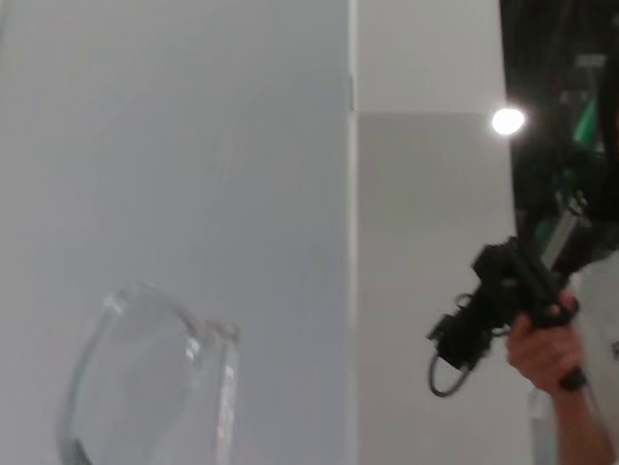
The range from the camera to the point at (x=334, y=387) is 79.0 cm.
The point at (x=480, y=379) has a depth from the camera of 179.5 cm.
Looking through the camera, the point at (x=321, y=458) is about 76.8 cm away.
The scene depth at the point at (x=481, y=52) is 213.8 cm.
Of the point at (x=134, y=235) and the point at (x=524, y=49), the one nearer the lens is the point at (x=134, y=235).
From the look of it, the point at (x=20, y=418) is 80.3 cm from the camera.
The Euclidean distance from the point at (x=480, y=379) to the point at (x=334, y=387) measures 106.9 cm.
Measured point to point, the point at (x=321, y=458) and the point at (x=134, y=235) are 28.1 cm apart.
